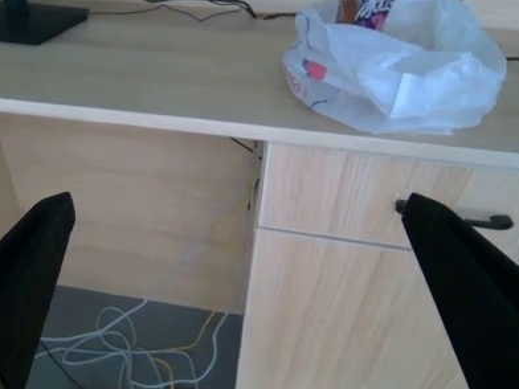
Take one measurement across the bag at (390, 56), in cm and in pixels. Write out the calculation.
Actual size ≈ 23.0 cm
Edge pixels: (285, 56), (503, 56)
Size in pixels = 503 − 285 = 218 px
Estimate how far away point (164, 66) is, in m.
0.562
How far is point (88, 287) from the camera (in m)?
1.346
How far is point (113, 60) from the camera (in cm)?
57.4
